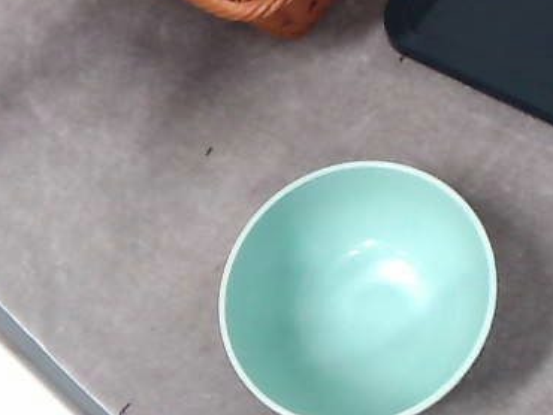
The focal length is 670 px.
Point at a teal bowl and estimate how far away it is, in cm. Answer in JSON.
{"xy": [357, 282], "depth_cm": 34.2}
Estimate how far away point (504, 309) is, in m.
0.32
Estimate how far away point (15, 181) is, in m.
0.45
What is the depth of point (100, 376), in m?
0.38
